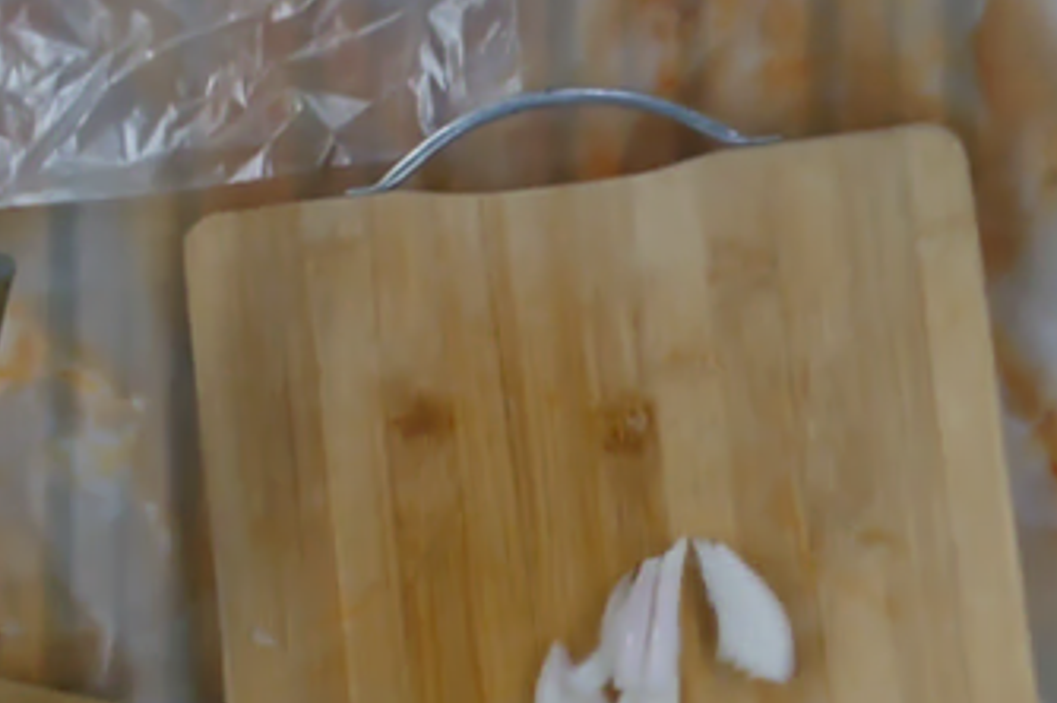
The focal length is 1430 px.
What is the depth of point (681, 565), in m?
0.416
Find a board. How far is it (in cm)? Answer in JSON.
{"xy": [545, 378], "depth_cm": 42.7}
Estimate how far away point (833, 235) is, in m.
0.419
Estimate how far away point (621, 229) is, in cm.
42.5
